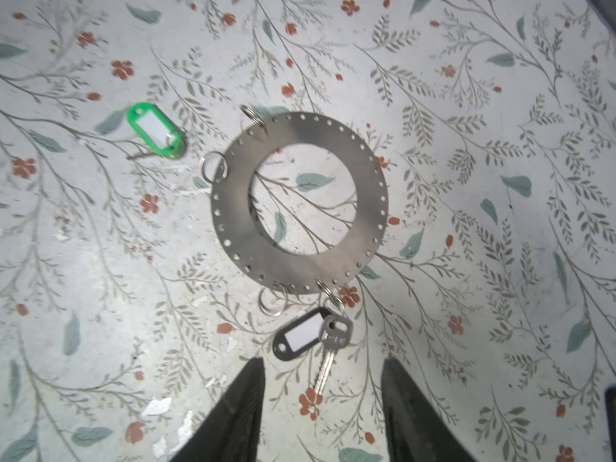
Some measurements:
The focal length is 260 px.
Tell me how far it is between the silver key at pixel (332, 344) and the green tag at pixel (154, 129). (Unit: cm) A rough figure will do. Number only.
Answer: 20
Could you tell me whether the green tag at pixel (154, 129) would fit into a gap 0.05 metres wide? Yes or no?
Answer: yes
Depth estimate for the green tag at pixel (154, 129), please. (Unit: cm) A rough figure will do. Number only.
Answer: 20
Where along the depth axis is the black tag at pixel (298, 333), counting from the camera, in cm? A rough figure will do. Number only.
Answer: 19
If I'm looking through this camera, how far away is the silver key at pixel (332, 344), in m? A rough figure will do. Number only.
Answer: 0.19
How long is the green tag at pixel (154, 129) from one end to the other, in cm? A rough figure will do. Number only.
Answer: 5
